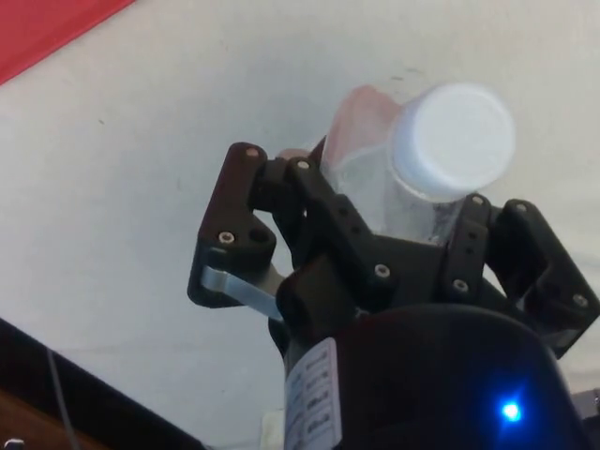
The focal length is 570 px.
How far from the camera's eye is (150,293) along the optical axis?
0.637 metres

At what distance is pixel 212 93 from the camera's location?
45.7 centimetres

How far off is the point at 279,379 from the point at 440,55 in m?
0.493

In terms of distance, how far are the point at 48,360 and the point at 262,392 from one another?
0.301m

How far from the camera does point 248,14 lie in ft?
1.353

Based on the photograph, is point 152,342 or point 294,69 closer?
point 294,69

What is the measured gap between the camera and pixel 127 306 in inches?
25.64

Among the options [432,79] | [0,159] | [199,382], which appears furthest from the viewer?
[199,382]

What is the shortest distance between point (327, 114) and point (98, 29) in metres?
0.185

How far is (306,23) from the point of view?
0.418 metres

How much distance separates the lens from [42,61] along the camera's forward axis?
43.4 centimetres

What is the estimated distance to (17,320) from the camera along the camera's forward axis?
66.3cm

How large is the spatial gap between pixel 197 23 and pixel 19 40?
130 millimetres

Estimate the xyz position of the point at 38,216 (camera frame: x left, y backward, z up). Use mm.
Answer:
(250, -547, 18)

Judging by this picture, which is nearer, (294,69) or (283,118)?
(294,69)

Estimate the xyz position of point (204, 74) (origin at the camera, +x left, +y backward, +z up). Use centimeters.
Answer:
(7.5, -44.5, 12.5)

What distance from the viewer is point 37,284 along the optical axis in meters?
0.619

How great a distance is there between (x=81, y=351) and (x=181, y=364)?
124mm

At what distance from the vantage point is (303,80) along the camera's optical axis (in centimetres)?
45.1

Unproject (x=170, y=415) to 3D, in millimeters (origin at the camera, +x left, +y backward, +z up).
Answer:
(193, -843, -265)

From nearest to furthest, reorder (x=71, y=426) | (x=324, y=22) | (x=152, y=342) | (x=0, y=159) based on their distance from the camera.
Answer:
(x=324, y=22) → (x=0, y=159) → (x=152, y=342) → (x=71, y=426)

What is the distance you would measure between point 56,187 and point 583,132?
46.8 cm
